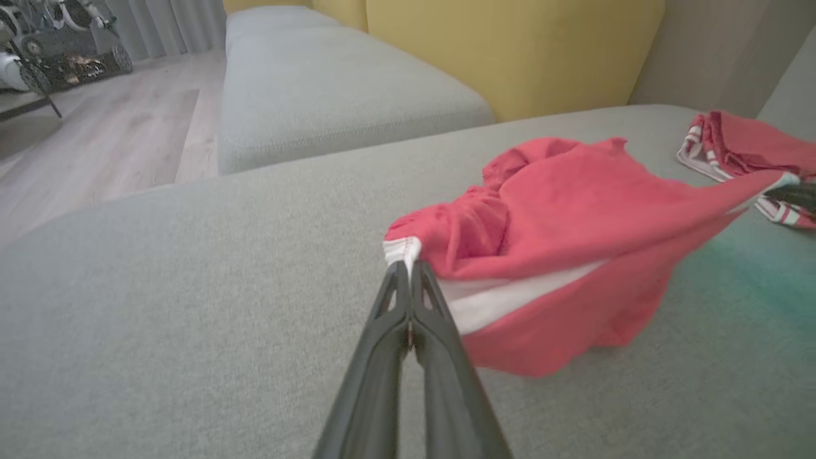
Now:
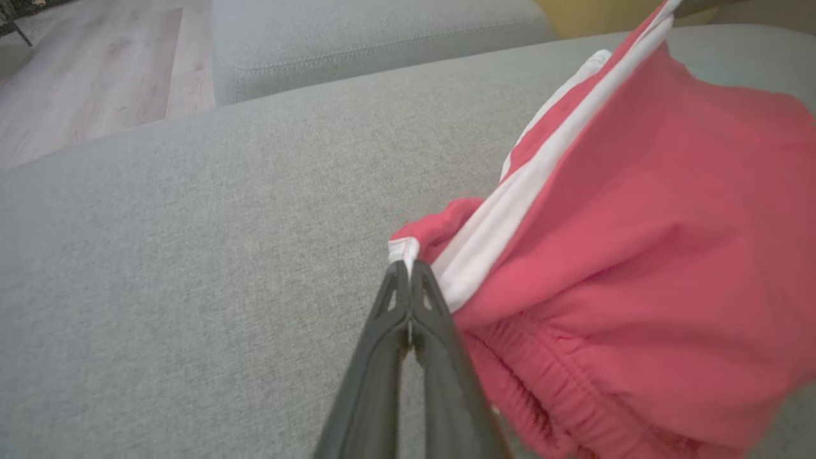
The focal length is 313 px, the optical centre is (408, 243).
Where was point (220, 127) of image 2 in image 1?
[215, 192]
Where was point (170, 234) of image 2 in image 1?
[171, 262]
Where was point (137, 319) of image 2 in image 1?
[142, 313]
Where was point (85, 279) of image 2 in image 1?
[108, 290]
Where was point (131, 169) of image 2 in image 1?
[147, 220]
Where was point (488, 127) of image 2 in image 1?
[402, 191]
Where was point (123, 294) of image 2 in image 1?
[134, 299]
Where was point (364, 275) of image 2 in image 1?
[295, 285]
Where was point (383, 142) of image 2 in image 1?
[327, 202]
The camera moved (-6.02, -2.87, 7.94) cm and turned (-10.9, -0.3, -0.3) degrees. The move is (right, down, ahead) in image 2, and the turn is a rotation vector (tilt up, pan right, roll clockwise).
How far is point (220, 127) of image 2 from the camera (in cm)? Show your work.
In image 1: (215, 192)
Lens distortion: small
With the camera's turn undone = (215, 192) rotated by (10.9, 0.3, 0.3) degrees = (208, 127)
Disparity in x = 208 - 220 = -12 px
Pixels from centre = 208 - 408 = -200 px
Depth = (focal length * move right - pixels from centre * move ahead) / disparity = (313 * (-6.02) - (-200) * 7.94) / (-12) = (-1884.26 - (-1588)) / (-12) = -296.26 / (-12) = 24.7 cm
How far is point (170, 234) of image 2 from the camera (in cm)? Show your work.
In image 1: (171, 262)
Lens distortion: small
With the camera's turn undone = (171, 262) rotated by (10.9, 0.3, 0.3) degrees = (172, 201)
Disparity in y = 201 - 234 = -33 px
Pixels from centre = 201 - 243 = -42 px
Depth = (focal length * move down - pixels from centre * move ahead) / disparity = (313 * (-2.87) - (-42) * 7.94) / (-33) = (-898.31 - (-333.48)) / (-33) = -564.83 / (-33) = 17.1 cm
